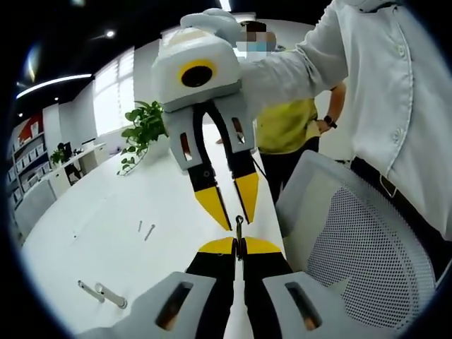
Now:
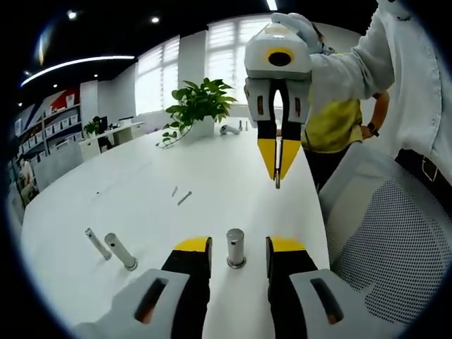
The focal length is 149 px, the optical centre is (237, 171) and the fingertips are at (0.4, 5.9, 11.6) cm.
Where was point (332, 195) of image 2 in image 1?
[290, 205]
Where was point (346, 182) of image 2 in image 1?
[303, 191]
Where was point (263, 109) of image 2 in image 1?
[190, 149]
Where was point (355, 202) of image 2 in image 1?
[314, 210]
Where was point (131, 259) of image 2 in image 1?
[121, 299]
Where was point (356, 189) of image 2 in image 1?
[313, 199]
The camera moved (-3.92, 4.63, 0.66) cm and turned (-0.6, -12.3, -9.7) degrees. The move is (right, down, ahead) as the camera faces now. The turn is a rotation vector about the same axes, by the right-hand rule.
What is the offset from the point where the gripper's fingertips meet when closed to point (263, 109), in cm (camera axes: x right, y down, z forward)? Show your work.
Same point in image 1: (190, 149)
Lens distortion: too large to triangulate
Depth by eye ≈ 16.3 cm
Right of the camera ≈ 3.1 cm
Down from the camera ≈ -7.4 cm
Offset = (right, down, depth) - fingertips = (3.1, -7.4, 16.3) - (0.4, 5.9, 11.6) = (2.7, -13.3, 4.7) cm
Between the fingers? no
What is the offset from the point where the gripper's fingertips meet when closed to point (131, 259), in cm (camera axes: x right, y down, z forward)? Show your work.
Same point in image 1: (121, 299)
Lens distortion: too large to triangulate
Depth by eye ≈ 14.7 cm
Right of the camera ≈ -15.3 cm
Down from the camera ≈ 12.7 cm
Offset = (right, down, depth) - fingertips = (-15.3, 12.7, 14.7) - (0.4, 5.9, 11.6) = (-15.7, 6.8, 3.1) cm
Between the fingers? no
